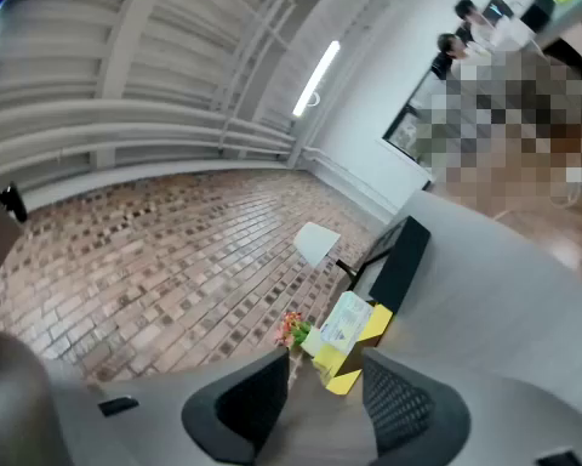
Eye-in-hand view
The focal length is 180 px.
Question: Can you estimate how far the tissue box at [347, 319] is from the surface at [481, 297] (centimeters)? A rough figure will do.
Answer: Close to 27 cm.

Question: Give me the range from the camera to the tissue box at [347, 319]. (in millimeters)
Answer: I'd estimate 362 mm.

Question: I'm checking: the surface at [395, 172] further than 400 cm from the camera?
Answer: No

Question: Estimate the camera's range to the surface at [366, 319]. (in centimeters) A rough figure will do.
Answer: The depth is 36 cm.

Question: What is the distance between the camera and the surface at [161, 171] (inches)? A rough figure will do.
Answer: The depth is 55 in.

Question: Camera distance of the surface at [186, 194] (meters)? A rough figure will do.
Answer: It's about 1.31 m away.

